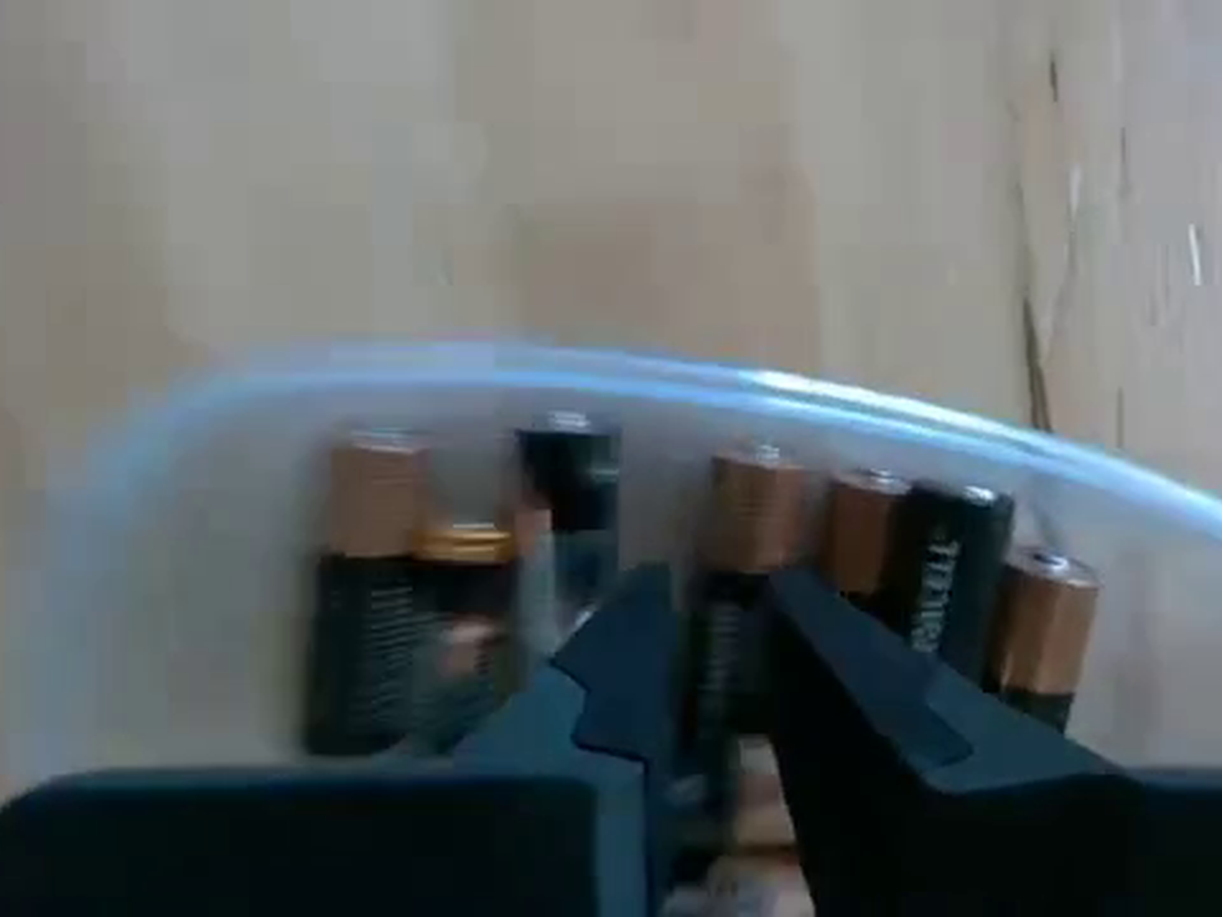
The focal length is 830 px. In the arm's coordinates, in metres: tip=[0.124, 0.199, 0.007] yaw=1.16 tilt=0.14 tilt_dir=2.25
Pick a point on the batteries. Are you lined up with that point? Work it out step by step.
Batteries: pixel (380, 599)
Going straight down, the gripper lands at: (736, 600)
Error right in the picture ≈ -0.045 m
Error up in the picture ≈ 0.003 m
Picture right, in the arm's axes = (cos(yaw), sin(yaw)) = (cos(1.16), sin(1.16)) = (0.399, 0.917)
Picture up, in the arm's axes = (-sin(yaw), cos(yaw)) = (-0.917, 0.399)
Move = error right · picture right + error up · picture up = -0.045 · (0.399, 0.917) + 0.003 · (-0.917, 0.399) = (-0.021, -0.040) m
Goal = tip + move = (0.124, 0.199) + (-0.021, -0.040) = (0.103, 0.159) m
Distance to move = √((-0.021)² + (-0.040)²) = 0.045 m
Lined up (within 0.02 m)? 0.045 ≥ 0.02, so no
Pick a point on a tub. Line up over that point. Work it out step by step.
Tub: pixel (1179, 523)
Going straight down, the gripper lands at: (736, 600)
Error right in the picture ≈ 0.068 m
Error up in the picture ≈ 0.007 m
Picture right, in the arm's axes = (cos(yaw), sin(yaw)) = (cos(1.16), sin(1.16)) = (0.399, 0.917)
Picture up, in the arm's axes = (-sin(yaw), cos(yaw)) = (-0.917, 0.399)
Move = error right · picture right + error up · picture up = 0.068 · (0.399, 0.917) + 0.007 · (-0.917, 0.399) = (0.021, 0.065) m
Goal = tip + move = (0.124, 0.199) + (0.021, 0.065) = (0.145, 0.264) m
Distance to move = √(0.021² + 0.065²) = 0.068 m
Lined up to begin with (within 0.02 m)? 0.068 ≥ 0.02, so no
